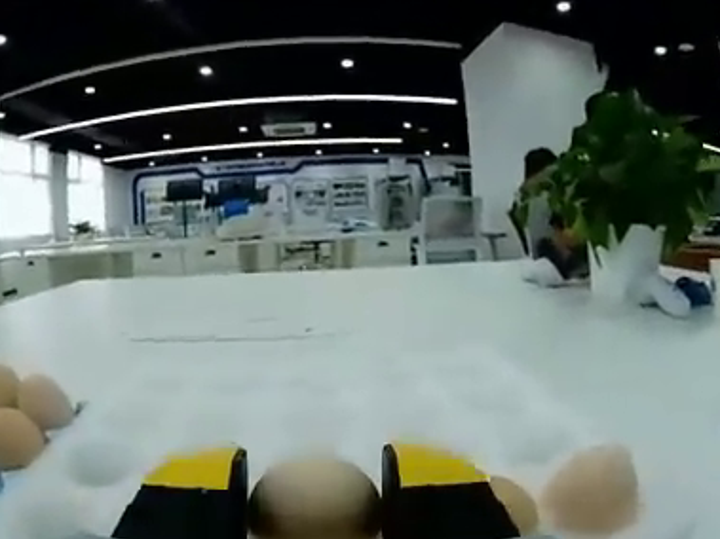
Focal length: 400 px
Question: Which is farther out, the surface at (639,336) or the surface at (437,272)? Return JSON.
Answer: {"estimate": "surface at (437,272)"}

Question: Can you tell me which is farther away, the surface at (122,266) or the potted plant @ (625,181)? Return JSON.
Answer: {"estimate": "surface at (122,266)"}

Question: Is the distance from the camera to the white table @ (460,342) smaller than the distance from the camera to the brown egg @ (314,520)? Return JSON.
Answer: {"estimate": false}

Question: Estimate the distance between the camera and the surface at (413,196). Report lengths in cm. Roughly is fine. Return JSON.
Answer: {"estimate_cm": 348}

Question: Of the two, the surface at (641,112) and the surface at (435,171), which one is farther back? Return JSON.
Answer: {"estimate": "surface at (435,171)"}

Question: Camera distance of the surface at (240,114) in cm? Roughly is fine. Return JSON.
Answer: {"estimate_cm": 511}

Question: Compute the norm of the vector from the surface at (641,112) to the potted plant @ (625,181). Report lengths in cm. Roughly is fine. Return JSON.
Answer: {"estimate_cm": 12}

